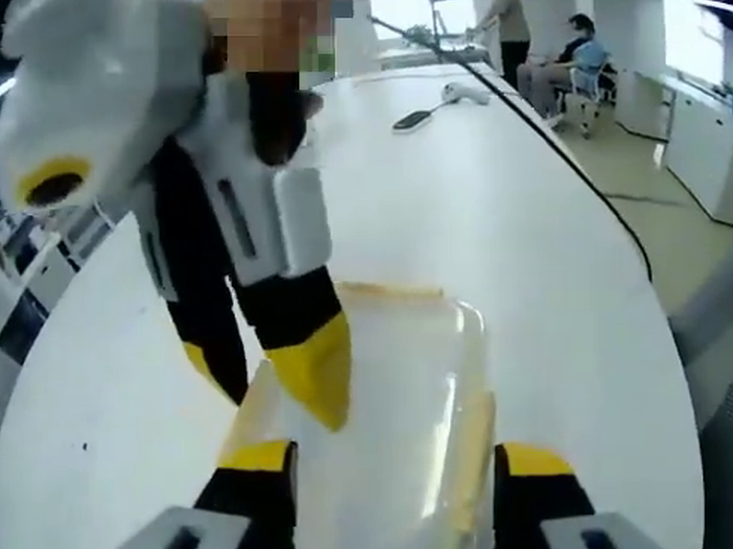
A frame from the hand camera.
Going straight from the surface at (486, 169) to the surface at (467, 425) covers 349 mm.
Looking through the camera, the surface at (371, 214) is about 373 mm away.
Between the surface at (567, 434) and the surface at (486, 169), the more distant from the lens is the surface at (486, 169).
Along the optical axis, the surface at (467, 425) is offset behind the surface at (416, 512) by 33 mm.
